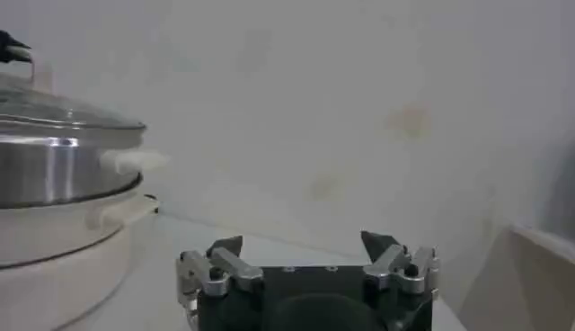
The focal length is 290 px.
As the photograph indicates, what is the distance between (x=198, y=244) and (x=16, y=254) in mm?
317

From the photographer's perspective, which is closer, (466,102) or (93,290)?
(93,290)

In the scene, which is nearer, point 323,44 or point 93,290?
point 93,290

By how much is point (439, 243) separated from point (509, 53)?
0.406m

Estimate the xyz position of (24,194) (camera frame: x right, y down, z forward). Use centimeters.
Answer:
(-22.7, 2.1, 24.8)

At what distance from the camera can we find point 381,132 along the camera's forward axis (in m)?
0.604

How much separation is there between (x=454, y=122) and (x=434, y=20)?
20.3 cm

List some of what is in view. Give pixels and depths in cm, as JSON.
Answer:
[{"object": "cover", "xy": [54, 108], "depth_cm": 27.9}, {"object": "steamer", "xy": [54, 172], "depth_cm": 26.0}]

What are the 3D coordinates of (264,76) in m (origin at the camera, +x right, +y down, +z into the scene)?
(-0.051, -0.192, 0.600)

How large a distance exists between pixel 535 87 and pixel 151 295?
2.535 ft

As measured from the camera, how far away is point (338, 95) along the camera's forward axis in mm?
597

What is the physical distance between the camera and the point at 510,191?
610 millimetres

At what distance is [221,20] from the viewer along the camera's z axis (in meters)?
0.588

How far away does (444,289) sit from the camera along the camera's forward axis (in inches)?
25.91

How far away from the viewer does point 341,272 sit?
13.3 centimetres

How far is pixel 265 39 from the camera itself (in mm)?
588

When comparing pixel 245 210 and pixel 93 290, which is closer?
pixel 93 290

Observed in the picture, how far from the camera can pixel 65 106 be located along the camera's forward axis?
0.985 ft
